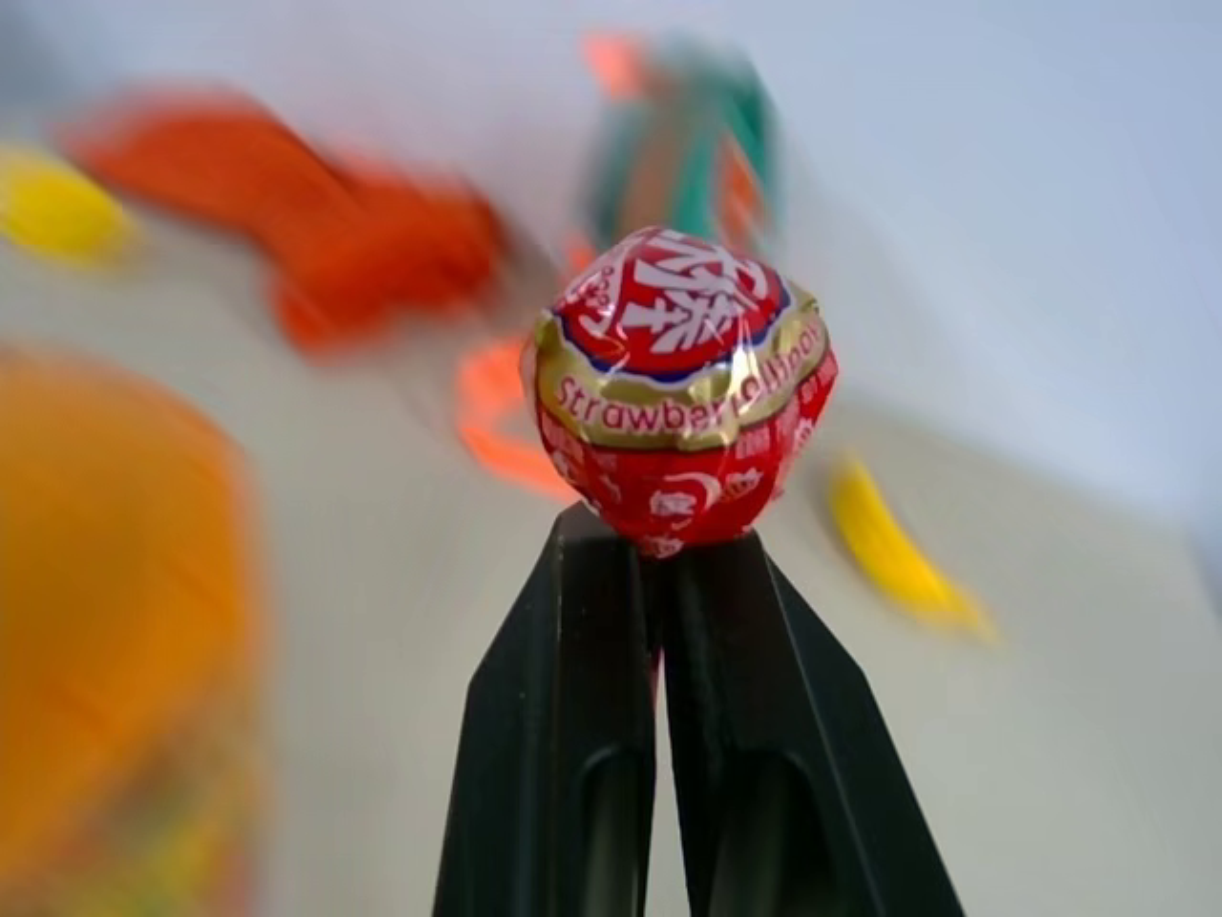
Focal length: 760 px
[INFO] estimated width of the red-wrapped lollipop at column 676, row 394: 2.7 centimeters
